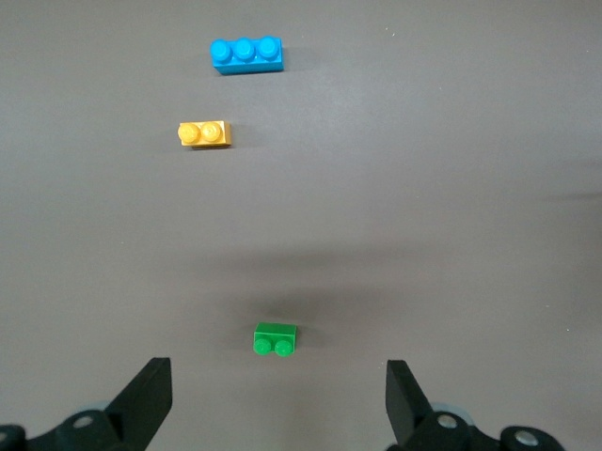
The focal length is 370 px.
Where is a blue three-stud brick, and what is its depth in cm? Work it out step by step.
Position in the image: (245, 55)
Edges: (212, 57), (281, 52)
Size in pixels = sqrt((281 - 212)^2 + (57 - 52)^2) = 69 px
Actual size ≈ 9.2 cm
Depth = focal length * actual size / size in pixels = 370 * 9.2 / 69 = 49.3 cm
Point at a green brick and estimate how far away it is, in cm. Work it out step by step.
Position in the image: (273, 337)
Edges: (254, 338), (295, 341)
Size in pixels = sqrt((295 - 254)^2 + (341 - 338)^2) = 41 px
Actual size ≈ 6.3 cm
Depth = focal length * actual size / size in pixels = 370 * 6.3 / 41 = 56.9 cm
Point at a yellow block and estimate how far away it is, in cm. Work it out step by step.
Position in the image: (212, 133)
Edges: (179, 135), (229, 133)
Size in pixels = sqrt((229 - 179)^2 + (135 - 133)^2) = 50 px
Actual size ≈ 6.9 cm
Depth = focal length * actual size / size in pixels = 370 * 6.9 / 50 = 51.1 cm
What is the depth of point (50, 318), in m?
0.600
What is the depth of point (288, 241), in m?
0.568
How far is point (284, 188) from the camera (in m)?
0.555
